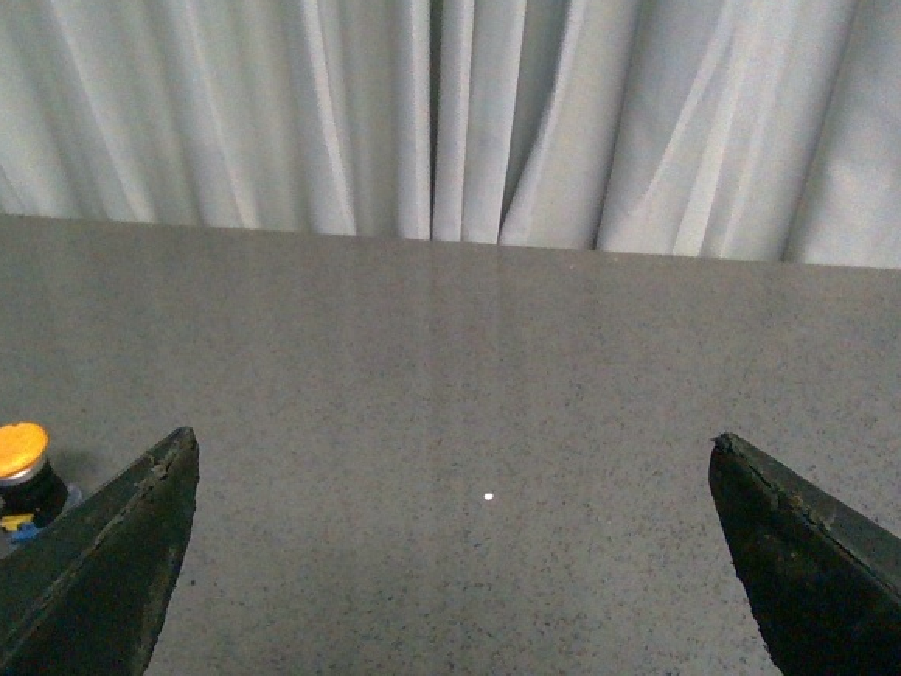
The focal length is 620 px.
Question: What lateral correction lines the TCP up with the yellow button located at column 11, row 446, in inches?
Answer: That's 8.8 in to the left.

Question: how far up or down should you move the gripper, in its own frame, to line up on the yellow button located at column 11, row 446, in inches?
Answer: Move the gripper 6.4 in down.

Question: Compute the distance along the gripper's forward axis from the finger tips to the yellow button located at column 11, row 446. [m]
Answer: 0.177 m ahead.

